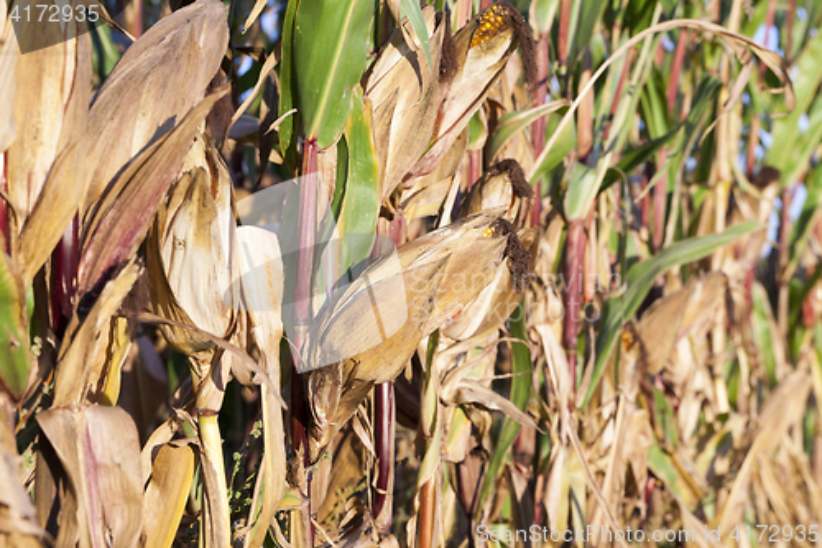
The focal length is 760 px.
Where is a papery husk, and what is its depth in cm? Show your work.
Position in the image: (397, 315)
Opposite edges: (311, 456), (494, 216)
Span in pixels = sqrt((494 - 311)^2 + (456 - 216)^2) = 302 px
True span: about 25.6 cm
Distance from the camera = focal length * true span / span in pixels = 760 * 25.6 / 302 = 64.4 cm
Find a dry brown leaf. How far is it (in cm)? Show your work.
Position in the image: (138, 199)
Opposite edges: (79, 293), (224, 88)
Span in pixels = sqrt((224 - 79)^2 + (293 - 88)^2) = 251 px
True span: about 19.1 cm
Distance from the camera = focal length * true span / span in pixels = 760 * 19.1 / 251 = 57.8 cm
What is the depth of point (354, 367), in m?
0.647
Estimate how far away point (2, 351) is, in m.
0.549
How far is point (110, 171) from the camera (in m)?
0.588
